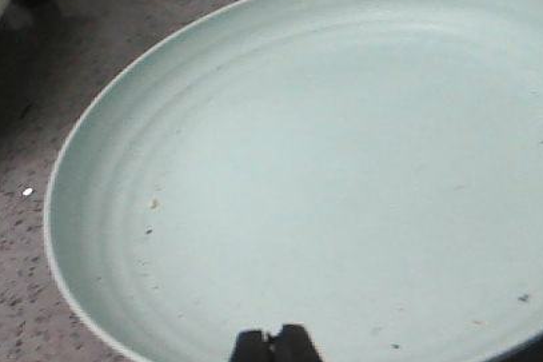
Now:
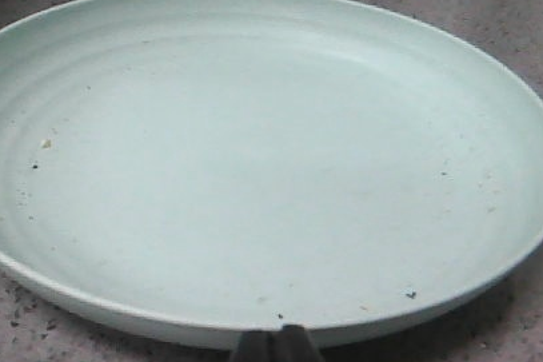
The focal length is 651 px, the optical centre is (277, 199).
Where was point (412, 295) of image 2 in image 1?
[525, 298]
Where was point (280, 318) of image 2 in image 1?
[396, 349]
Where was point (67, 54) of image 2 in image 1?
[151, 104]
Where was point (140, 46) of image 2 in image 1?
[214, 72]
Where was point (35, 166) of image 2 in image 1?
[148, 231]
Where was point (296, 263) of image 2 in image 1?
[402, 282]
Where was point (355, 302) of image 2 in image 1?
[467, 315]
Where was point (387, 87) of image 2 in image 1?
[466, 51]
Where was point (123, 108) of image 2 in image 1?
[212, 145]
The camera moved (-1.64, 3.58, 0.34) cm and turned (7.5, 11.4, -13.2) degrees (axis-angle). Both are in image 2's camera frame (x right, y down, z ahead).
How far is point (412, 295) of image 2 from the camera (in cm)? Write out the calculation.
Same point in image 1: (525, 298)
Lens distortion: small
Without the rotation = (525, 298) rotated by (-7.5, -11.4, 13.2) degrees = (354, 419)
Parallax in y = 419 - 295 = 124 px
Pixels from centre = 419 - 199 = 220 px
Depth = (focal length * move down - pixels from centre * move ahead) / parallax = (651 * 3.58 - 220 * 0.34) / 124 = (2330.58 - 74.8) / 124 = 2255.78 / 124 = 18.2 cm
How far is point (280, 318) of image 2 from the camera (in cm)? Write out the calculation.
Same point in image 1: (396, 349)
Lens distortion: small
Without the rotation = (396, 349) rotated by (-7.5, -11.4, 13.2) degrees = (220, 449)
Parallax in y = 449 - 318 = 131 px
Pixels from centre = 449 - 199 = 250 px
Depth = (focal length * move down - pixels from centre * move ahead) / parallax = (651 * 3.58 - 250 * 0.34) / 131 = (2330.58 - 85) / 131 = 2245.58 / 131 = 17.1 cm
